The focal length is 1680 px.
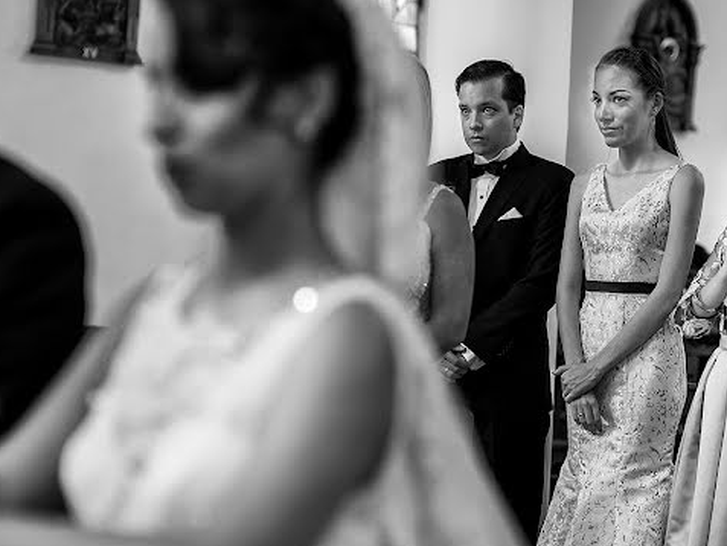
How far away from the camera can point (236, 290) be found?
1889mm

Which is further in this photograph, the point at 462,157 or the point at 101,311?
the point at 101,311

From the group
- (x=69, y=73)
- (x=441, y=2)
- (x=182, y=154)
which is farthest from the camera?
(x=441, y=2)

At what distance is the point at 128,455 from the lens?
1.83 metres

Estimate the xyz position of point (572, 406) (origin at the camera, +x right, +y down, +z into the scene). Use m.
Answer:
(0.71, 0.45, 5.68)

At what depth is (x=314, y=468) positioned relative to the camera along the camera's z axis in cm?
156

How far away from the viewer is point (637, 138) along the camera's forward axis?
5.57 m

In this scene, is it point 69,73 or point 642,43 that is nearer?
point 69,73

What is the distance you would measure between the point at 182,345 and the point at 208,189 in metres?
0.21

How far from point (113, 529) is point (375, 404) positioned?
361 millimetres

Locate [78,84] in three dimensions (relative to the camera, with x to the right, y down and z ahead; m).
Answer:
(-1.49, -0.99, 8.80)

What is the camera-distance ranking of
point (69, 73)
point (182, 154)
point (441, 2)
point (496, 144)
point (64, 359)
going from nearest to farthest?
point (182, 154) < point (64, 359) < point (496, 144) < point (69, 73) < point (441, 2)

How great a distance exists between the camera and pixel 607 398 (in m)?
5.59

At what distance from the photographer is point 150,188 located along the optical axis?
9.18 m

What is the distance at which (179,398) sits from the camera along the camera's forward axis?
1.83m

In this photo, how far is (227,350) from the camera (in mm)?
1833

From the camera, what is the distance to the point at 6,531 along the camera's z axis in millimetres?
1515

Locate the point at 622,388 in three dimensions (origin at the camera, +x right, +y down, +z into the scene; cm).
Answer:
(86, 38, 556)

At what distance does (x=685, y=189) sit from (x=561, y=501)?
1.14 m

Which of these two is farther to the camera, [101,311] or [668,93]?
[668,93]

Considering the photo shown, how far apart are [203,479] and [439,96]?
9.17 metres

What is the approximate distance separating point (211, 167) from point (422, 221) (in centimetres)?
346

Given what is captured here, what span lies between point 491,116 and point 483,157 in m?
0.28
